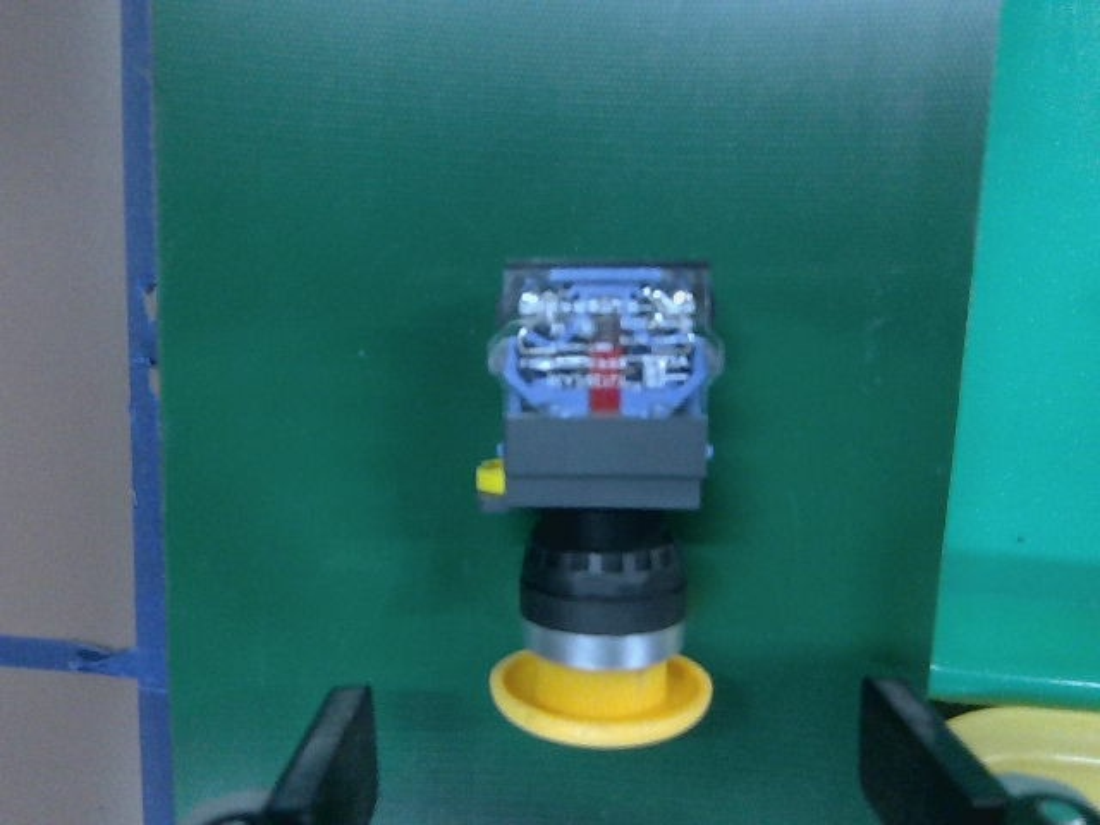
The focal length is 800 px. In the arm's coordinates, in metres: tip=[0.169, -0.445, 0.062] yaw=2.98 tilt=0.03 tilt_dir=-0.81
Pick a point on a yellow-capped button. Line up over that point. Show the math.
Yellow-capped button: pixel (604, 566)
Spot straight below the gripper: (612, 700)
Error right in the picture: about -0.003 m
Error up in the picture: about 0.036 m
Picture right, in the arm's axes = (cos(yaw), sin(yaw)) = (cos(2.98), sin(2.98)) = (-0.987, 0.161)
Picture up, in the arm's axes = (-sin(yaw), cos(yaw)) = (-0.161, -0.987)
Move = error right * picture right + error up * picture up = -0.003 * (-0.987, 0.161) + 0.036 * (-0.161, -0.987) = (-0.003, -0.036) m
Goal = tip + move = (0.169, -0.445) + (-0.003, -0.036) = (0.166, -0.481) m
Length of the move = sqrt((-0.003)^2 + (-0.036)^2) = 0.036 m
Lined up before moving (within 0.02 m)? 0.036 >= 0.02, so no
